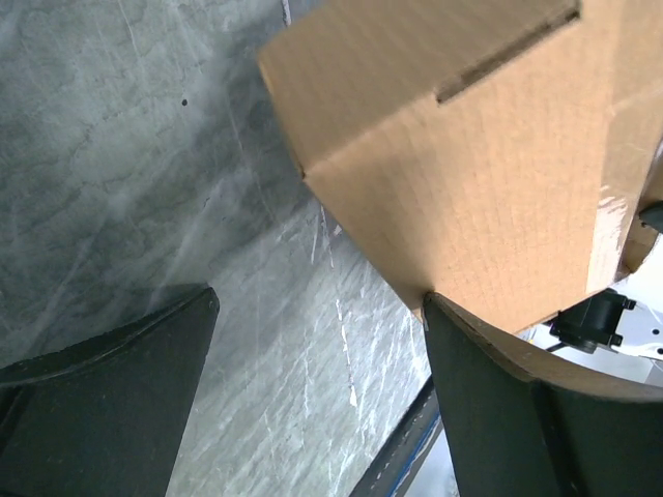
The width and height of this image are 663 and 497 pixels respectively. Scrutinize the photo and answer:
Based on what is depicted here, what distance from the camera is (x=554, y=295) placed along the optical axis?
0.192 m

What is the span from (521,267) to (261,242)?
0.339ft

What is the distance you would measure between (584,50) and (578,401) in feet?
0.240

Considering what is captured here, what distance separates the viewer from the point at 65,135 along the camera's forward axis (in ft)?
0.328

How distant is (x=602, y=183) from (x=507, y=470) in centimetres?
9.8

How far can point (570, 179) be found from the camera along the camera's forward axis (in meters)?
0.121

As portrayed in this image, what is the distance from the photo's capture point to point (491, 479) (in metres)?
0.085

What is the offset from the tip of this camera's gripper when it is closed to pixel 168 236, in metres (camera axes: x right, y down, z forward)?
(-0.047, -0.022, -0.018)

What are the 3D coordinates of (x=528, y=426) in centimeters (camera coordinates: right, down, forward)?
(3.4, 3.0, 6.8)

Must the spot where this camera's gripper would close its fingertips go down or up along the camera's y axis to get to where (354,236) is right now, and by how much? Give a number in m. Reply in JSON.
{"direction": "up", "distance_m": 0.022}

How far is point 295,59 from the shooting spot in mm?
101

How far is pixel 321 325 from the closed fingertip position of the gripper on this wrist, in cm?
7.8

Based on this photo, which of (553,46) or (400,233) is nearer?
(553,46)

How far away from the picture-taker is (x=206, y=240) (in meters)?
0.144

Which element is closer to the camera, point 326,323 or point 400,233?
point 400,233

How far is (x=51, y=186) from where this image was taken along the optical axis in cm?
10.1

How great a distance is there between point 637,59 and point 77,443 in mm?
142

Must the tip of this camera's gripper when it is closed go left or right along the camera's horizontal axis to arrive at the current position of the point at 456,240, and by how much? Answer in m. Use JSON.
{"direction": "right", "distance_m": 0.046}

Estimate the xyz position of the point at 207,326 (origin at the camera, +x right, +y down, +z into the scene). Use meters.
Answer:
(-0.045, 0.028, 0.149)

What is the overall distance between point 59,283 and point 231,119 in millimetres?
72

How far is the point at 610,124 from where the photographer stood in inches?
4.22

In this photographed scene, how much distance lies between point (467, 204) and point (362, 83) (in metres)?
0.047

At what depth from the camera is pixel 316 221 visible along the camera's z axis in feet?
0.627

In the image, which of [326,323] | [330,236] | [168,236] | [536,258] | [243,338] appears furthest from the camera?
[326,323]

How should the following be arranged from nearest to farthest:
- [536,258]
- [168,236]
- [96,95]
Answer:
1. [96,95]
2. [168,236]
3. [536,258]

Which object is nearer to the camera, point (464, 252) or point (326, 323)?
point (464, 252)

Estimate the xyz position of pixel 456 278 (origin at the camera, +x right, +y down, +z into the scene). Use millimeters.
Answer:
(46, 10, 147)
